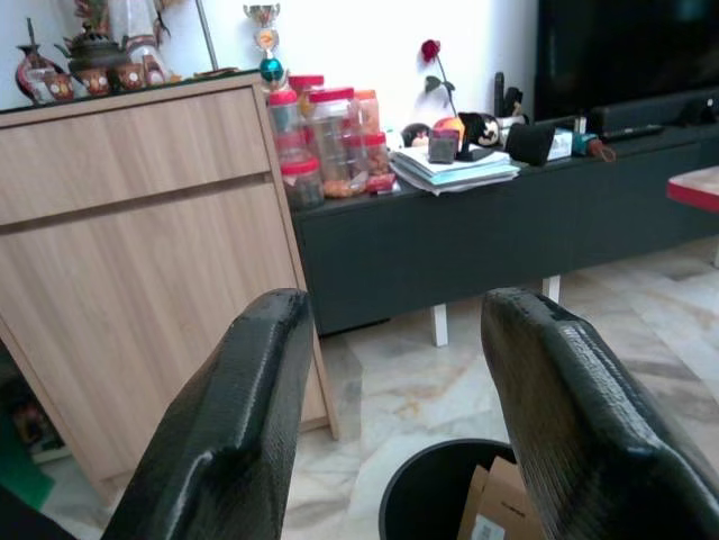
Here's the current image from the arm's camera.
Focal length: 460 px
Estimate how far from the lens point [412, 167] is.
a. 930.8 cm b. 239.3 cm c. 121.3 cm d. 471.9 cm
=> c
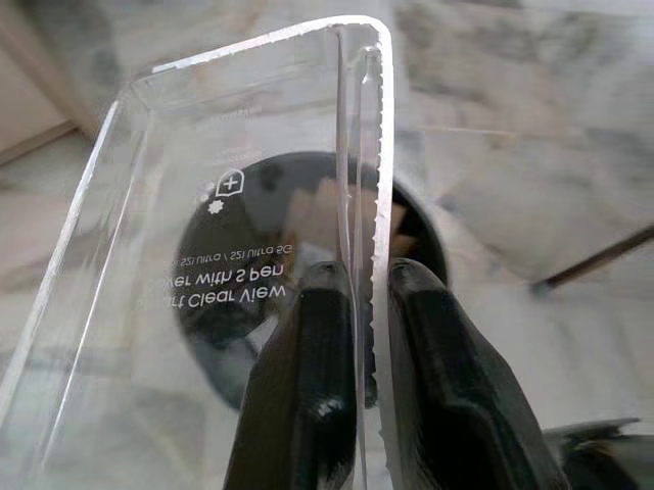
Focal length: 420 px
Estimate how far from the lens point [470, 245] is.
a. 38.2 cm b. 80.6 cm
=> b
